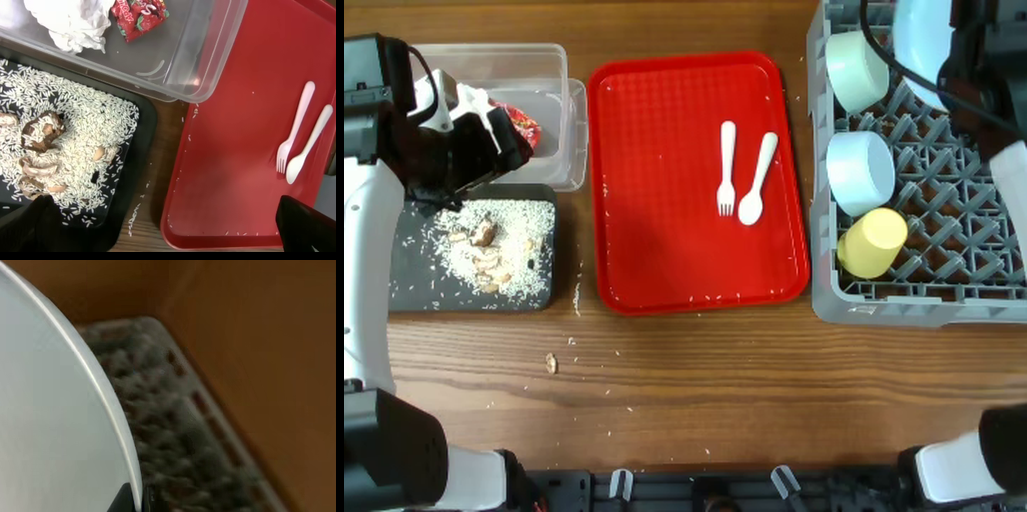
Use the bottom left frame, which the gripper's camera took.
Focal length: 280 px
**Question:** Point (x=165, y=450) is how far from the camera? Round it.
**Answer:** around 50 cm

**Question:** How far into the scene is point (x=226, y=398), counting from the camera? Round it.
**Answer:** around 61 cm

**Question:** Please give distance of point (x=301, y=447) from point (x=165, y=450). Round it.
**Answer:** around 26 cm

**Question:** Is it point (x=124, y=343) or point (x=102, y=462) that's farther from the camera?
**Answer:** point (x=124, y=343)

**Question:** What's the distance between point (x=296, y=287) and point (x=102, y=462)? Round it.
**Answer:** around 47 cm

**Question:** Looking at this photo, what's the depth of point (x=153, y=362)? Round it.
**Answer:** around 57 cm

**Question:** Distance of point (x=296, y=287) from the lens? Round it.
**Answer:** around 47 cm

